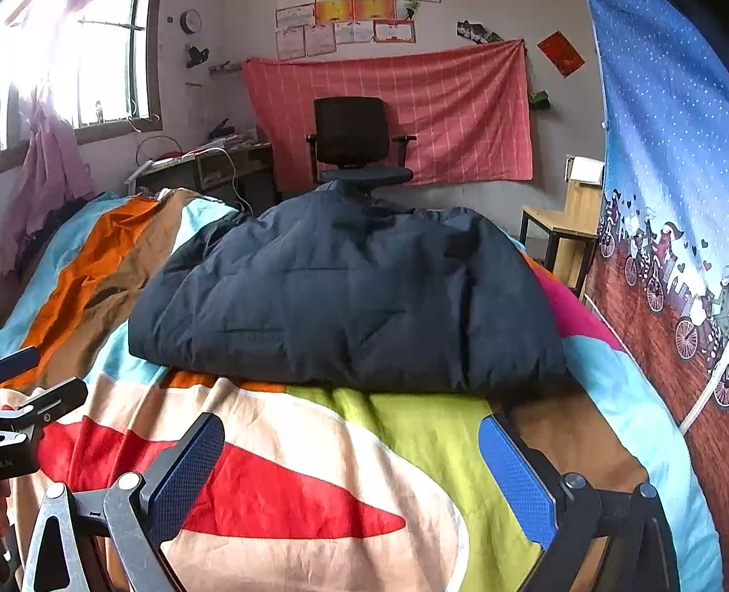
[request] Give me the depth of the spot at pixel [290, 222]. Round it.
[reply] 35 cm.
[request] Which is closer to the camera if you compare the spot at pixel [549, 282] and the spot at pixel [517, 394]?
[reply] The spot at pixel [517, 394].
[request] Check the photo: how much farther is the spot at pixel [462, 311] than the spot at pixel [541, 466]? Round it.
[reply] 21 cm.
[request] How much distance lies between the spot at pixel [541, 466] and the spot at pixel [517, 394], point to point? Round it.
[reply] 26 cm.
